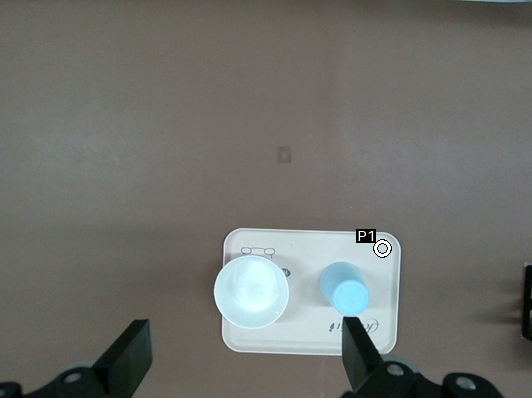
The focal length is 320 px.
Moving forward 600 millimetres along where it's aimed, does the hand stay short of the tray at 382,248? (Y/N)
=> N
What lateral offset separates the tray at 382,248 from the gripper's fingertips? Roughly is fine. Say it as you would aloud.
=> right: two hundred eight millimetres
